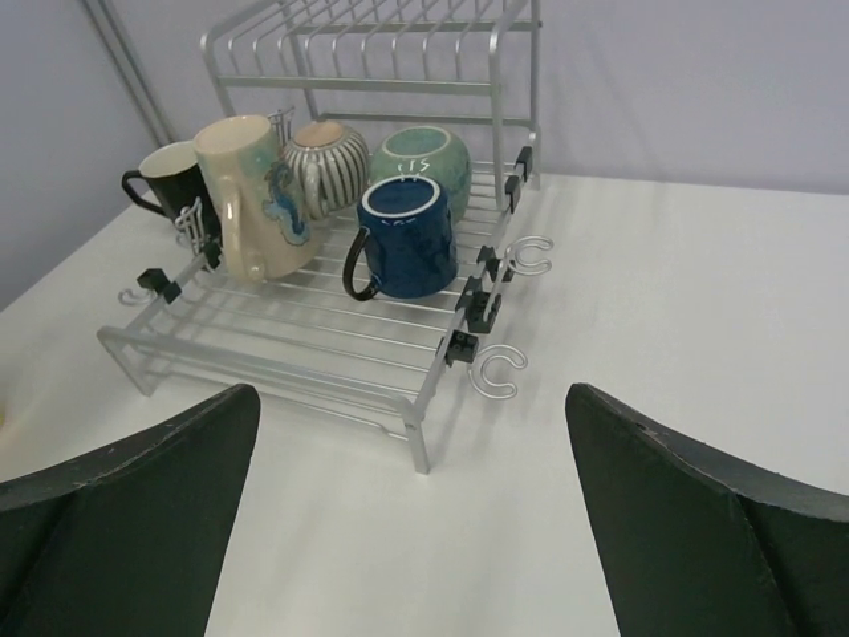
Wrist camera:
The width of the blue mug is 9.0 cm.
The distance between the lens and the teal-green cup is 51.1 cm.
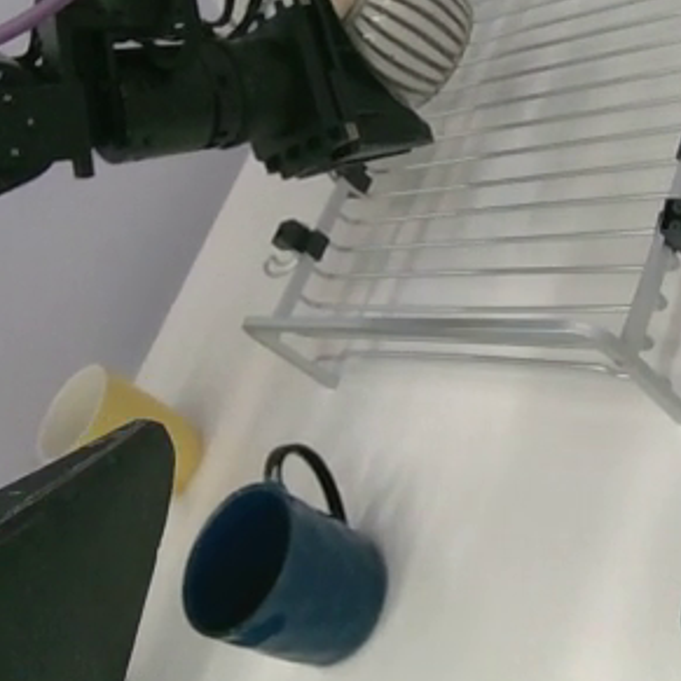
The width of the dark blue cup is 11.5 cm.
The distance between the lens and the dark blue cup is 48.2 cm.
